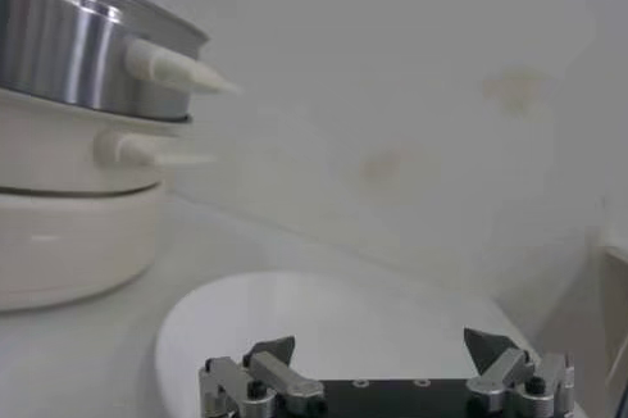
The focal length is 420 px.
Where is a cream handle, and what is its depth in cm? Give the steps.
Location: (160, 66)
Edges: (126, 53), (223, 90)
Span in pixels = √((223 − 126)² + (90 − 53)²) = 104 px
Actual span ≈ 6.7 cm
Depth = focal length × actual span ÷ span in pixels = 420 × 6.7 ÷ 104 = 27.1 cm
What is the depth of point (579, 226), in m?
0.705
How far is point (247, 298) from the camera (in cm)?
38.8
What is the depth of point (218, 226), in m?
0.591
